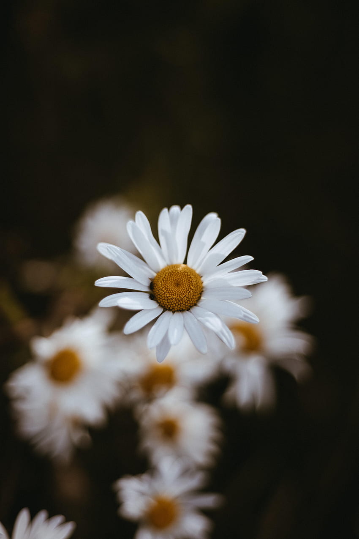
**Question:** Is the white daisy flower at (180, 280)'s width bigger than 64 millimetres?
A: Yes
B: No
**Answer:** B

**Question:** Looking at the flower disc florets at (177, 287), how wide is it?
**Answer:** 14 millimetres

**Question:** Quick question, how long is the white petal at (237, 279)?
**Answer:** 16 millimetres

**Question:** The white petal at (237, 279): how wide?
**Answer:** 4 millimetres

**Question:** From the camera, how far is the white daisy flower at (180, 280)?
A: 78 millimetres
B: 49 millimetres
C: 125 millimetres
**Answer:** C

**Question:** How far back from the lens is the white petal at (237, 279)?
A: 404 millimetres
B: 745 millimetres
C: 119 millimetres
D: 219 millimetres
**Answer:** C

